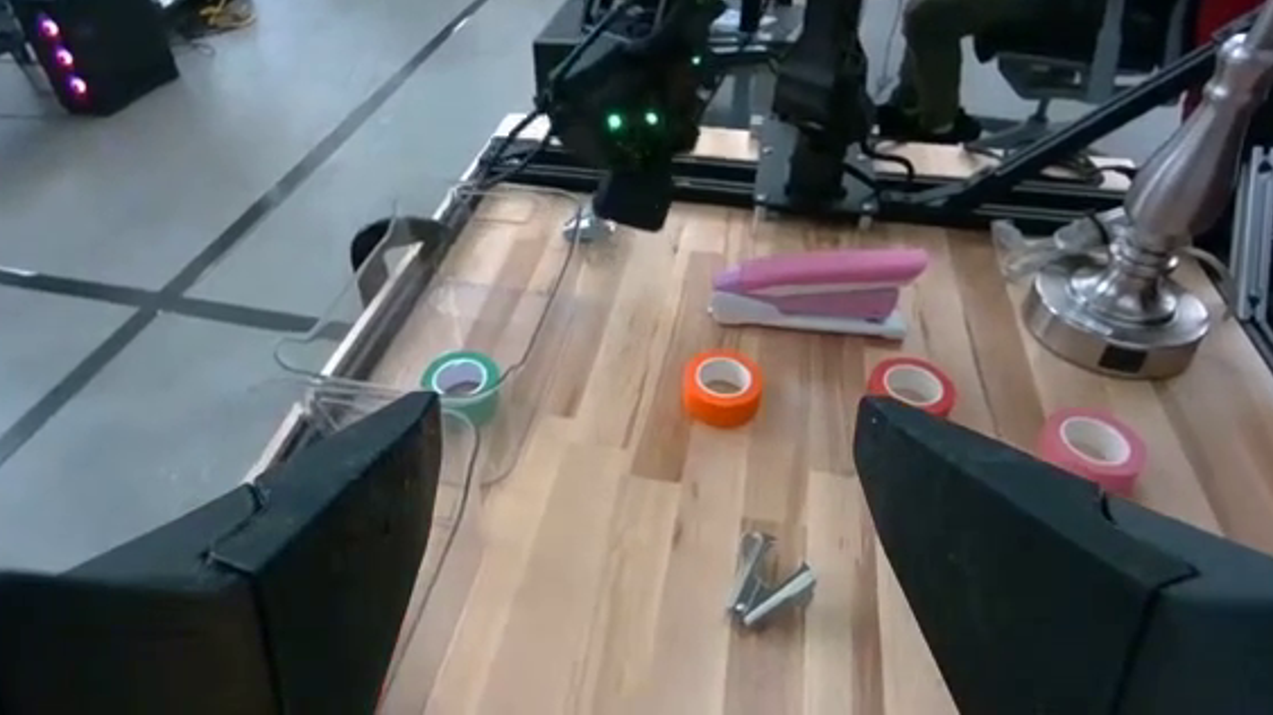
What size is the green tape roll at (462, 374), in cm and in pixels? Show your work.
True size: about 5.4 cm
Edges: (449, 411), (480, 353)
Apparent size = sqrt((480 - 449)^2 + (411 - 353)^2) = 66 px
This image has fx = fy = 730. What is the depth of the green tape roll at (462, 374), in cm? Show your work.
Distance from the camera = focal length * true size / apparent size = 730 * 5.4 / 66 = 59.7 cm
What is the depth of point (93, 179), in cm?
277.4
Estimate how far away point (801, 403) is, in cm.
58.1
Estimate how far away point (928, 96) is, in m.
1.817
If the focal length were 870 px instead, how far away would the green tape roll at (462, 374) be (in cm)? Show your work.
Distance from the camera = focal length * true size / apparent size = 870 * 5.4 / 66 = 71.2 cm
